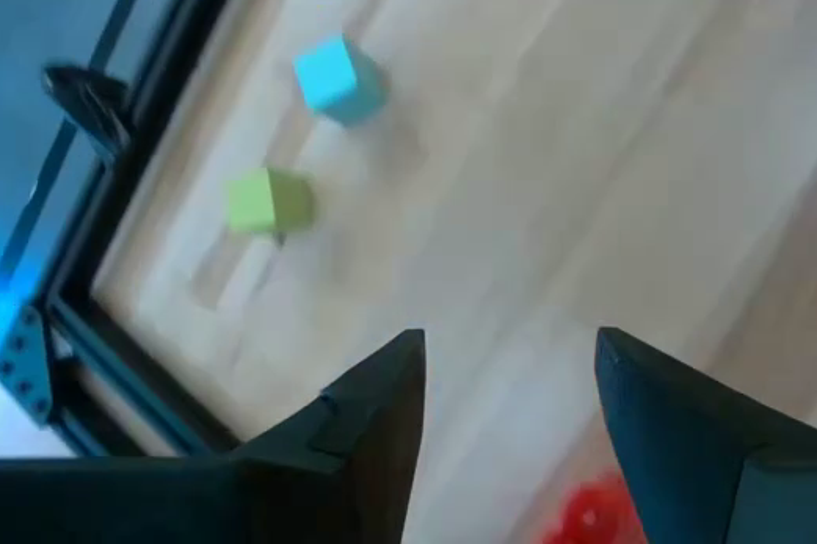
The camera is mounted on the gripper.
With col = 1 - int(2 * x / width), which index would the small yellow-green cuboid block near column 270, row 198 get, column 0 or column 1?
column 1
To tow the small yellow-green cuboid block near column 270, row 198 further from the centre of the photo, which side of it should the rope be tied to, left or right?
left
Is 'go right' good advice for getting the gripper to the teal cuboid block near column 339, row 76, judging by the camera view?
no
